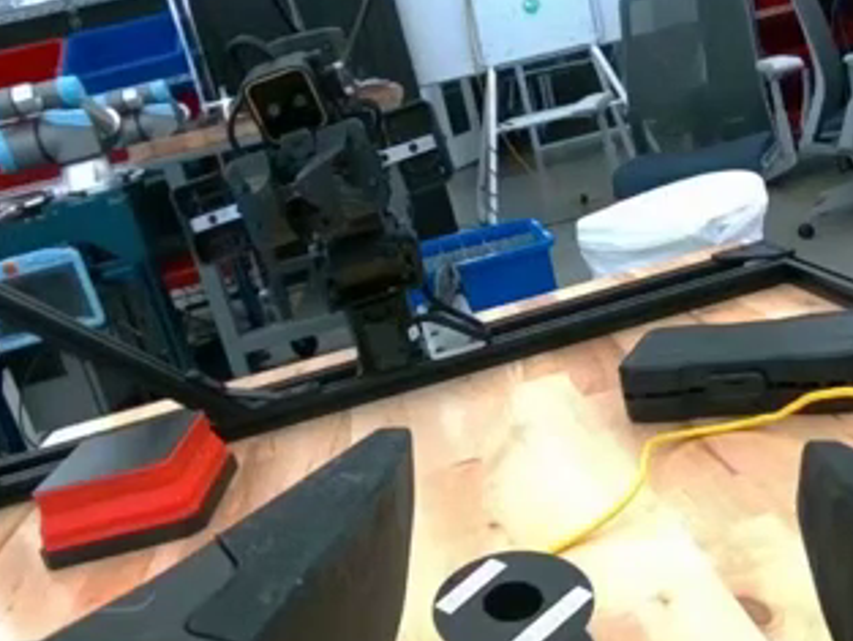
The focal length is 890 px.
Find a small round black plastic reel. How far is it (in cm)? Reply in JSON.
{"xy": [516, 598], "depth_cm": 37.9}
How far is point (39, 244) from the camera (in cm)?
233.2
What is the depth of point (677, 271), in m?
0.842
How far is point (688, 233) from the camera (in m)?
1.835
